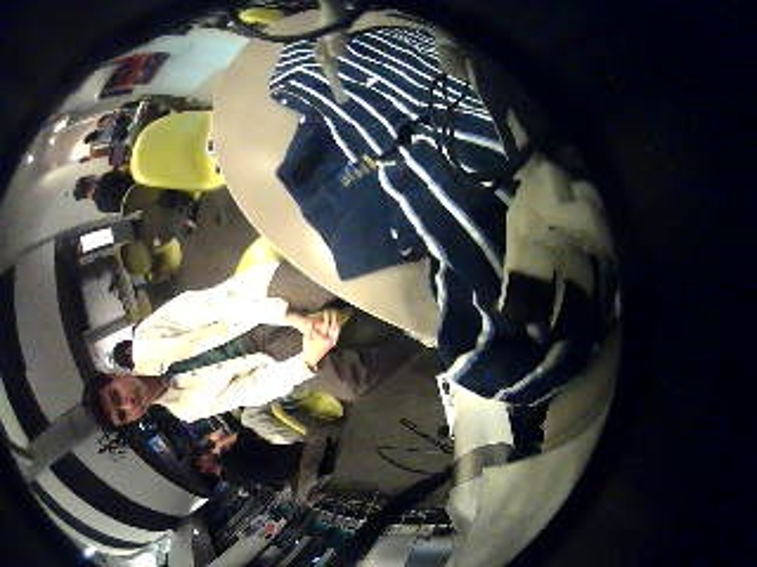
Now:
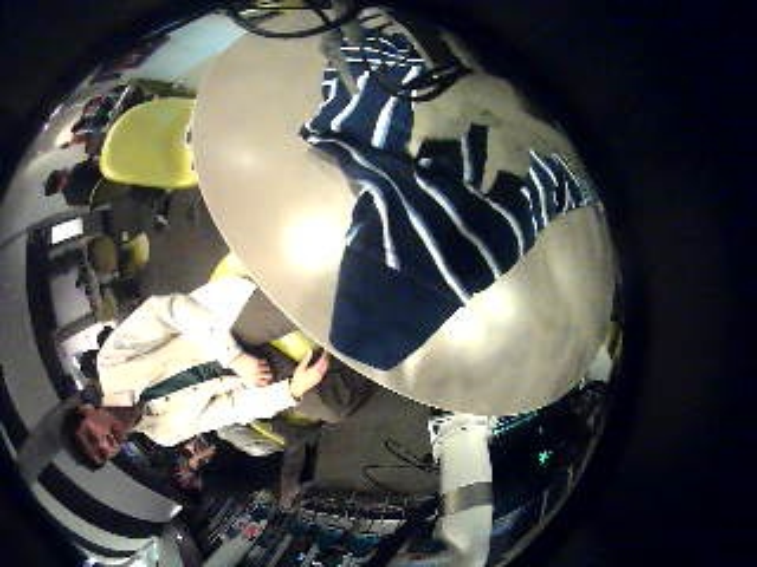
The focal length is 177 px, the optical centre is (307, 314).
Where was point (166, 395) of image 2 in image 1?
[193, 370]
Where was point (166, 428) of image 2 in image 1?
[190, 403]
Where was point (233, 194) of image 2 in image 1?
[249, 177]
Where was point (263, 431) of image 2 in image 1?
[285, 420]
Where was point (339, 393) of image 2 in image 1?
[357, 371]
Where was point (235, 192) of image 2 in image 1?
[251, 175]
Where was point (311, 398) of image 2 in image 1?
[328, 373]
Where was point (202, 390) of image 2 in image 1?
[226, 368]
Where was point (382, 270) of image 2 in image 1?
moved
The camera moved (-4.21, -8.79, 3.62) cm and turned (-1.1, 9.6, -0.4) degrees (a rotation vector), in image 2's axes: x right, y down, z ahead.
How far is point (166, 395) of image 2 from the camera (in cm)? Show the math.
In image 1: (193, 370)
Lens distortion: too large to triangulate
Estimated depth ≈ 46.5 cm
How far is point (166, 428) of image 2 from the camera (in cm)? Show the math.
In image 1: (190, 403)
Lens distortion: too large to triangulate
Estimated depth ≈ 42.8 cm
